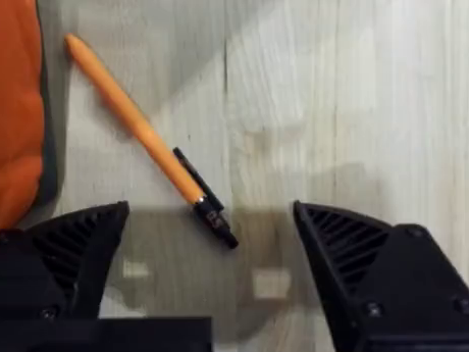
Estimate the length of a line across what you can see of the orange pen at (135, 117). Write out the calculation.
Real span ≈ 14.5 cm
Opposite edges: (68, 35), (237, 243)
Apparent span = √((237 - 68)² + (243 - 35)²) = 268 px
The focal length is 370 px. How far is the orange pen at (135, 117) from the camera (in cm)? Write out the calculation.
Distance = focal length × real span / apparent span = 370 × 14.5 / 268 = 20.0 cm
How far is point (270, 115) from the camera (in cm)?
21.8
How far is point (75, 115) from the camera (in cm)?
20.6
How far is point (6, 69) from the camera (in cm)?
16.6
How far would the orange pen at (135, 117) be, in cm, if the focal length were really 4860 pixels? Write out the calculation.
Distance = focal length × real span / apparent span = 4860 × 14.5 / 268 = 262.9 cm
